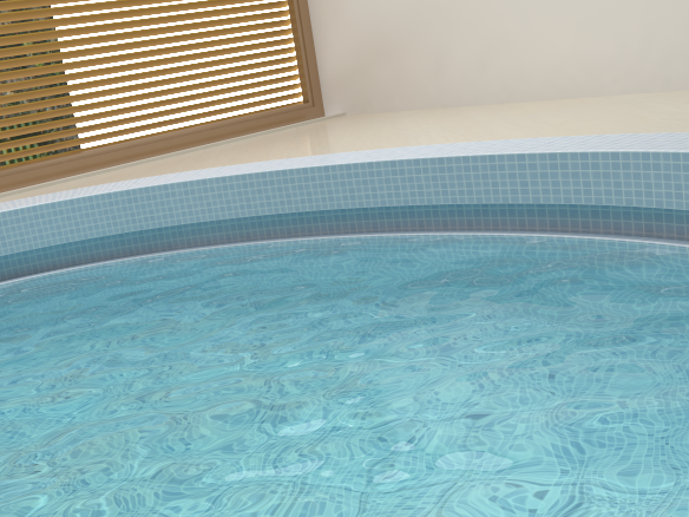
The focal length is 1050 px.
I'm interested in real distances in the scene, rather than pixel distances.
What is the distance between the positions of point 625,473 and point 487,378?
0.67 meters

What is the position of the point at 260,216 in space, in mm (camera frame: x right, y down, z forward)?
(-399, -196, 4960)

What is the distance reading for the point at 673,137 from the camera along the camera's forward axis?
12.7ft

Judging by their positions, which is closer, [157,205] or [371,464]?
[371,464]

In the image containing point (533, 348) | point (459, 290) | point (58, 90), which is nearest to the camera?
point (533, 348)

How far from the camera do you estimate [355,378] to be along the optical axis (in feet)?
9.21

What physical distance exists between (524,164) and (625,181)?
45cm

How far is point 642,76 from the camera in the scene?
630 cm

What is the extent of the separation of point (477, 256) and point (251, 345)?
1104 mm

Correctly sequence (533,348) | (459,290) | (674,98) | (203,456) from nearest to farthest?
(203,456) < (533,348) < (459,290) < (674,98)

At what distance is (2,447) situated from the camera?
2678 millimetres

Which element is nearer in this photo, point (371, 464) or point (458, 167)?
point (371, 464)

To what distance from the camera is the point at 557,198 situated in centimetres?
405

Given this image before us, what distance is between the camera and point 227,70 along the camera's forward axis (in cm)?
784

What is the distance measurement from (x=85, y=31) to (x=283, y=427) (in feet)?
16.8

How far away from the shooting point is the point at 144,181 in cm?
510

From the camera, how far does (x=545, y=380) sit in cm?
258

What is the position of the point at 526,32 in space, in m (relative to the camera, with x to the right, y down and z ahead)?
(1.16, -1.43, 6.78)

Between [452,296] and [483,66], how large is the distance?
3.91 meters

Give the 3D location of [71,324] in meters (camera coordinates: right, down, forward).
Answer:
(-1.02, 0.25, 3.90)

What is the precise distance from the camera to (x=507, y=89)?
6.99 metres

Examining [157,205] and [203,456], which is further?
[157,205]

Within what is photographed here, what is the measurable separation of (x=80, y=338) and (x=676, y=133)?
91.0 inches
